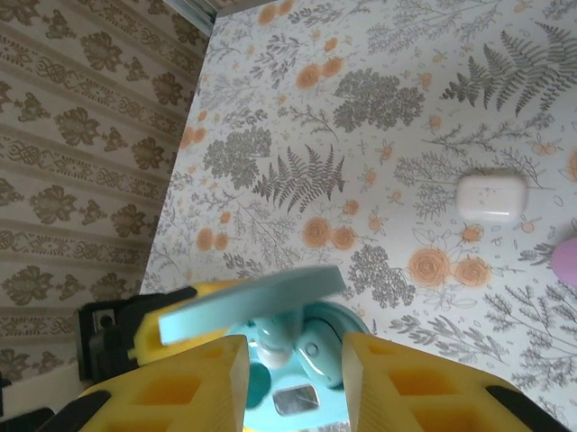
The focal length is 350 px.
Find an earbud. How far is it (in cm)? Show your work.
Location: (319, 346)
Edge pixels: (317, 319), (319, 384)
Span in pixels = sqrt((319 - 317)**2 + (384 - 319)**2) = 65 px
Real span ~ 2.0 cm
Distance from the camera = focal length * real span / span in pixels = 350 * 2.0 / 65 = 10.8 cm
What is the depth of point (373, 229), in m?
0.415
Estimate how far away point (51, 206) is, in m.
0.596
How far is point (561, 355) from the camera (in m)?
0.293
